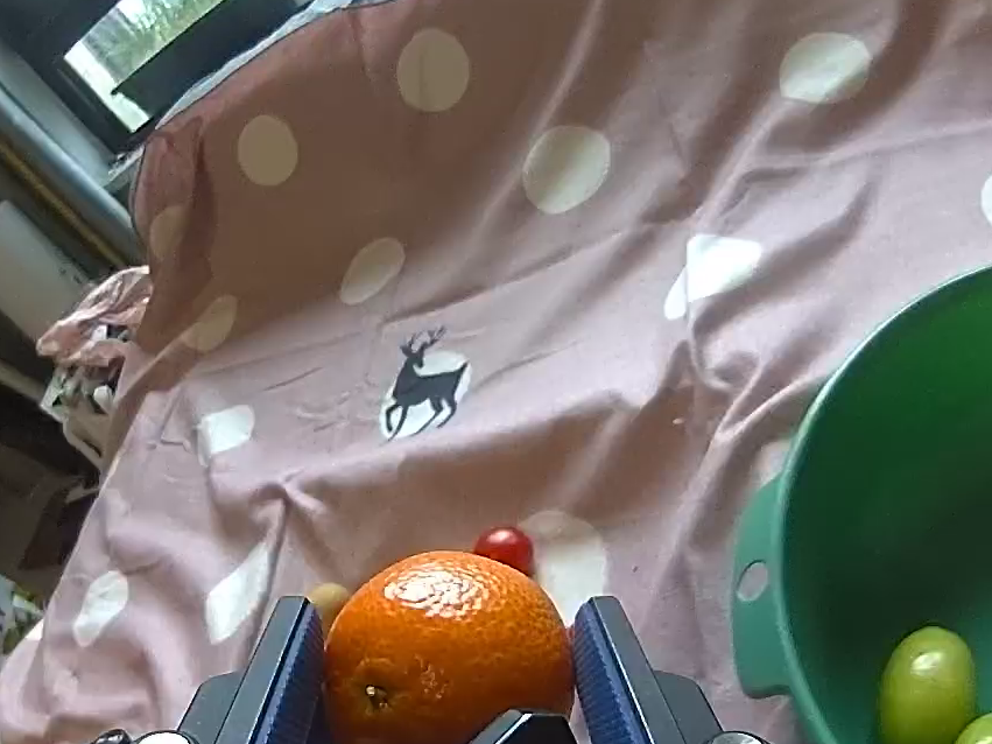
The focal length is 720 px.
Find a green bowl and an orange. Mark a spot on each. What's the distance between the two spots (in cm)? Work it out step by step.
Green bowl: pixel (949, 475), depth ~ 22.7 cm
Orange: pixel (450, 638), depth ~ 10.9 cm
Gap in the image plane ~ 19.1 cm
Depth gap = 22.7 - 10.9 = 11.8 cm
Straight-line distance = sqrt(gap in the image plane**2 + depth gap**2) = sqrt(19.1**2 + 11.8**2) = 22.5 cm
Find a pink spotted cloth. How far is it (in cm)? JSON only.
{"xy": [741, 85], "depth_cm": 42.2}
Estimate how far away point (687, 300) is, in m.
0.337
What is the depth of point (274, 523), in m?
0.420
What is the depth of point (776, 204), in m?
0.374
